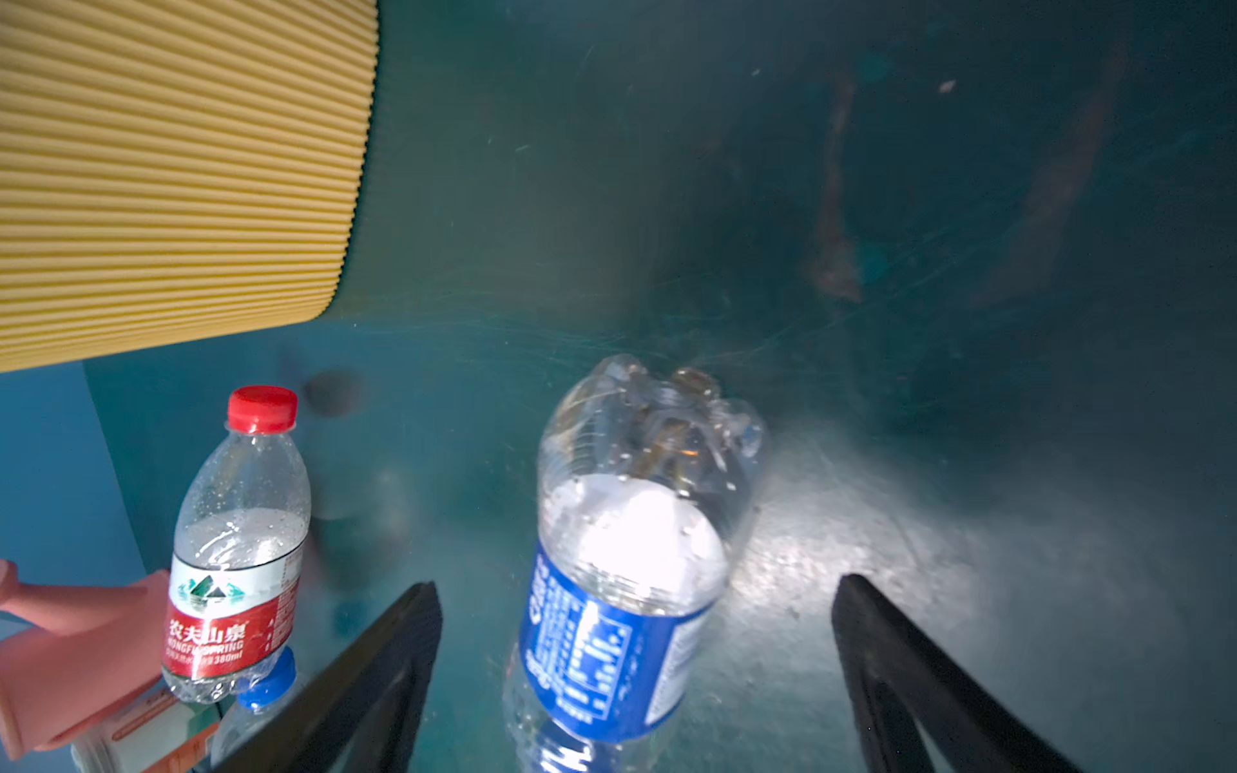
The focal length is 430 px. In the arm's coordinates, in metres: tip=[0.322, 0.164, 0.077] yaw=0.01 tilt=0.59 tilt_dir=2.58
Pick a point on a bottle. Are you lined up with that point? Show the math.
Bottle: pixel (650, 455)
Going straight down, the gripper lands at: (647, 561)
Offset right in the picture ≈ -0.002 m
Offset up in the picture ≈ 0.025 m
Picture right, in the arm's axes = (cos(yaw), sin(yaw)) = (cos(0.01), sin(0.01)) = (1.000, 0.010)
Picture up, in the arm's axes = (-sin(yaw), cos(yaw)) = (-0.010, 1.000)
Move = offset right × picture right + offset up × picture up = -0.002 × (1.000, 0.010) + 0.025 × (-0.010, 1.000) = (-0.002, 0.025) m
Goal = tip + move = (0.322, 0.164) + (-0.002, 0.025) = (0.320, 0.189) m
Distance to move = √((-0.002)² + 0.025²) = 0.025 m
Lined up (within 0.02 m)? 0.025 ≥ 0.02, so no
